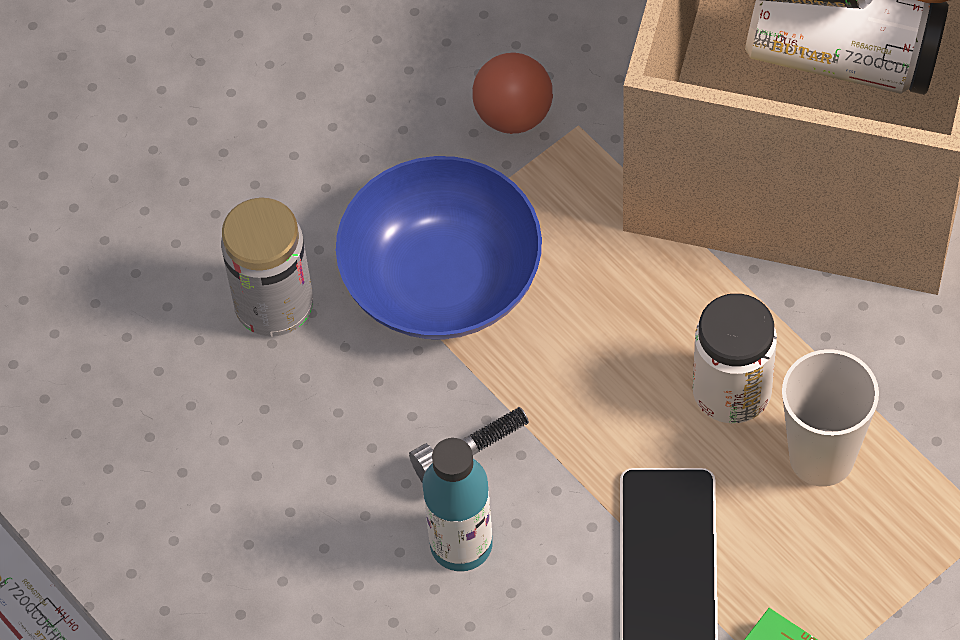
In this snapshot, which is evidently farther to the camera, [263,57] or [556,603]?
[263,57]

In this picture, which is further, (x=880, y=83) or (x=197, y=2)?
(x=197, y=2)

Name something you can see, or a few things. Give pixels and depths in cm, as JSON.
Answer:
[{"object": "jar", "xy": [852, 41], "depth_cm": 254.3}]

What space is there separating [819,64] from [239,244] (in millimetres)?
490

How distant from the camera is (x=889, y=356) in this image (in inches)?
100.13

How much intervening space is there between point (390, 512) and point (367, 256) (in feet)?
0.732

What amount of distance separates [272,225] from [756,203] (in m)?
0.381

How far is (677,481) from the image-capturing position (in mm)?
2489

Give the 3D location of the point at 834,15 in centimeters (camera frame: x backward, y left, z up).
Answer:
(-254.2, -28.2, 24.2)

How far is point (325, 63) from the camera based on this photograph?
2.696 metres

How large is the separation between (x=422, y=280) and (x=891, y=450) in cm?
40.2

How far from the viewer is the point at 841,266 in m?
2.567

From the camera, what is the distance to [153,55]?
2706 mm

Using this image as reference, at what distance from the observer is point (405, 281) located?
2587 millimetres

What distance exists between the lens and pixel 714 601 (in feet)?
8.003

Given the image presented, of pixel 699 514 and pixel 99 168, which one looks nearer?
pixel 699 514

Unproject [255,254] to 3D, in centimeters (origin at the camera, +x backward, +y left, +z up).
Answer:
(-246.8, 17.4, 5.1)

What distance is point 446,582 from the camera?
2464 millimetres
